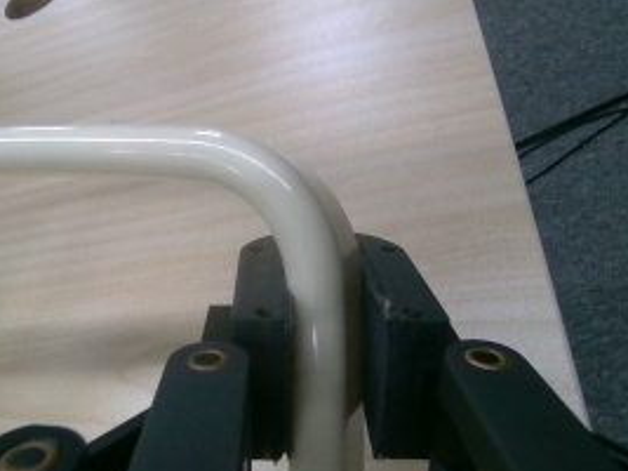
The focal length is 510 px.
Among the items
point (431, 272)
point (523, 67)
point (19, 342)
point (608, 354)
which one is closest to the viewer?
point (431, 272)

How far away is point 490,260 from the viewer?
0.146 metres

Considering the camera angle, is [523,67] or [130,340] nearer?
[130,340]

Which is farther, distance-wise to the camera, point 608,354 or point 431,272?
point 608,354

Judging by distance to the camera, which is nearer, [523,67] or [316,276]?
[316,276]

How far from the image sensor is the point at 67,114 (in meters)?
0.241

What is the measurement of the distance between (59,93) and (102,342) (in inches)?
5.95

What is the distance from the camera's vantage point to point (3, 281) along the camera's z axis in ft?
0.642

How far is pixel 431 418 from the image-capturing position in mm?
76

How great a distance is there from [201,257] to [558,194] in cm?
84.1

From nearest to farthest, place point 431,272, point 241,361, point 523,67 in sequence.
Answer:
point 241,361, point 431,272, point 523,67

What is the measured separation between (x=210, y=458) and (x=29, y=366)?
151 mm

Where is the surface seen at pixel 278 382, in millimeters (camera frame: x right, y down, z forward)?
(-5, 22, 75)

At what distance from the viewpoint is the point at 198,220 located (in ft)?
0.600

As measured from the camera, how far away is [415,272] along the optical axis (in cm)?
8.8

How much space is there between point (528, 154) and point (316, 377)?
95.0 centimetres

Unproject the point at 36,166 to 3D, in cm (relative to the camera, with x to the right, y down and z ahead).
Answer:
(-5.0, -1.2, 8.8)

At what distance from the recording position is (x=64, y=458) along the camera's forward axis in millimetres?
53

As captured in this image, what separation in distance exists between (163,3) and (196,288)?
6.97 inches

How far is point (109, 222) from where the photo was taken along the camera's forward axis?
0.195 m

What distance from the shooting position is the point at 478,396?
0.063 m

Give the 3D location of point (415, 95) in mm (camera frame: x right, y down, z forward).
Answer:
(35, -49, 184)

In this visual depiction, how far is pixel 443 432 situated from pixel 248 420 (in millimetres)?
29
